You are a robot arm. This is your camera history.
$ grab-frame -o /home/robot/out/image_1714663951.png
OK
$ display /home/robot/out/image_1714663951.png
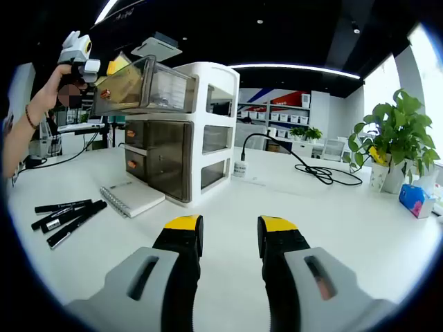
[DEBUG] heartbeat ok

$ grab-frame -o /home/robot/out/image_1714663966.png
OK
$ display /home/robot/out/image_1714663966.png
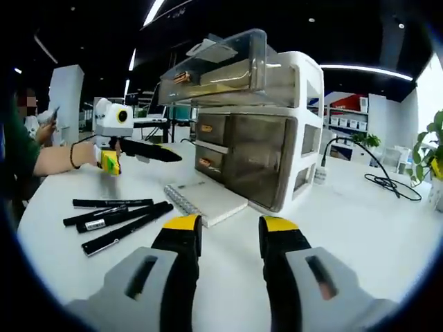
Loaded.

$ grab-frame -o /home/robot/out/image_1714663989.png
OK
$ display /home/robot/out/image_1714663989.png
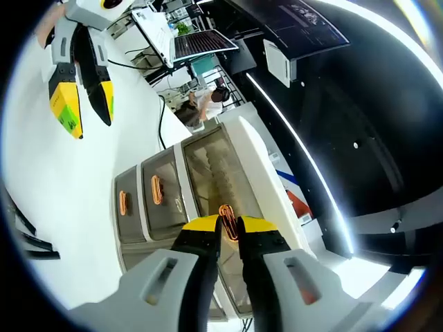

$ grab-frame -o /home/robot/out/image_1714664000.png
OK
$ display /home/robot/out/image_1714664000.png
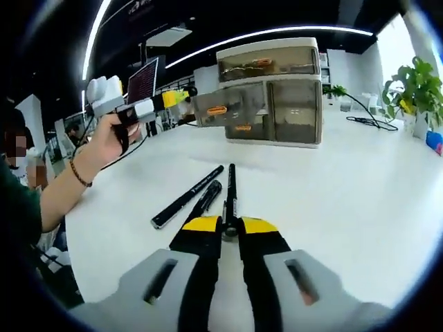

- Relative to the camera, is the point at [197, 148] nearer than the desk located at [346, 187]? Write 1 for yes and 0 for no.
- 0
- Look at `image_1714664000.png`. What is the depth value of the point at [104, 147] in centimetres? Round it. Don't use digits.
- Nineteen centimetres.
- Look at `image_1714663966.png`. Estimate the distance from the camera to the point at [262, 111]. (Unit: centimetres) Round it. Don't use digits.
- Nineteen centimetres.
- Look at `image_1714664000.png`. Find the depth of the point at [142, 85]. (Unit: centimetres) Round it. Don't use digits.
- Sixty centimetres.
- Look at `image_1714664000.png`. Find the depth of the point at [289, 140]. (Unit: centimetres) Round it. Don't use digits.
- Twenty-nine centimetres.
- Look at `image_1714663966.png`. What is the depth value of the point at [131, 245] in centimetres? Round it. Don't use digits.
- Ten centimetres.
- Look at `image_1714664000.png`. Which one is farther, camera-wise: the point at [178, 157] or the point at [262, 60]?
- The point at [178, 157].
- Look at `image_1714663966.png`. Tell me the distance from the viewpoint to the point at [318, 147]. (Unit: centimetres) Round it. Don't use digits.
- Twenty-six centimetres.
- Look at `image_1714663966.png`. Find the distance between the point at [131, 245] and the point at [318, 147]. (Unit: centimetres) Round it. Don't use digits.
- Thirty-four centimetres.
